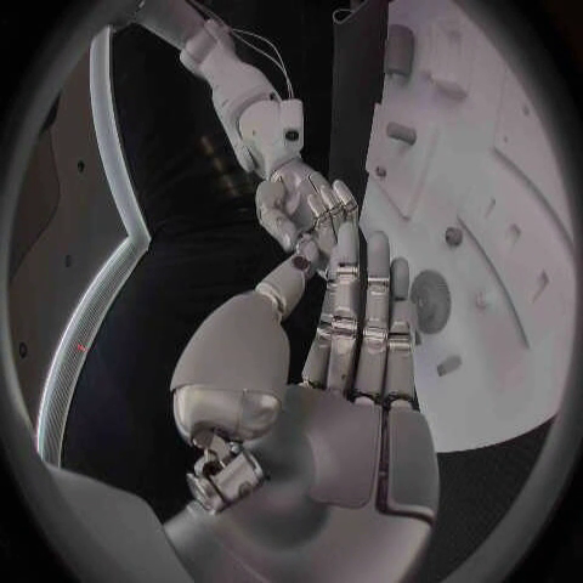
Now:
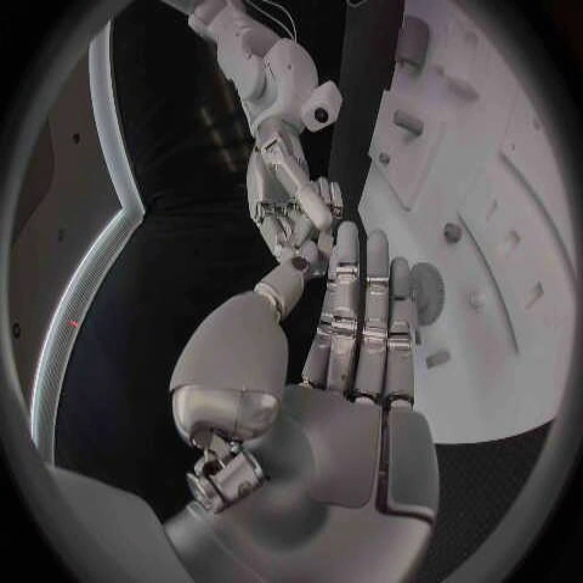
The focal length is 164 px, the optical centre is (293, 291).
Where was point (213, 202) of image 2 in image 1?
[216, 227]
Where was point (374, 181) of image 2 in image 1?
[373, 195]
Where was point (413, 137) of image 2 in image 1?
[407, 147]
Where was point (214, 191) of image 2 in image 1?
[217, 217]
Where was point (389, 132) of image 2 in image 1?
[383, 145]
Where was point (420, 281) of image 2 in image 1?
[426, 289]
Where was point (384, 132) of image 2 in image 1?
[379, 146]
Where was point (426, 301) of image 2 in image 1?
[433, 308]
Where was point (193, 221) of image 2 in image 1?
[198, 247]
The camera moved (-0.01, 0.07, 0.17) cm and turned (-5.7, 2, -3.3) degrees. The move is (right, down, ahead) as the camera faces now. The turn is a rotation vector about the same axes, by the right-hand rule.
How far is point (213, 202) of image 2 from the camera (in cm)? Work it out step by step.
Same point in image 1: (216, 227)
Lens distortion: too large to triangulate
Depth ≈ 133.0 cm
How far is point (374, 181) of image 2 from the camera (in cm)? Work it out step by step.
Same point in image 1: (373, 195)
Lens distortion: too large to triangulate
Depth ≈ 26.4 cm
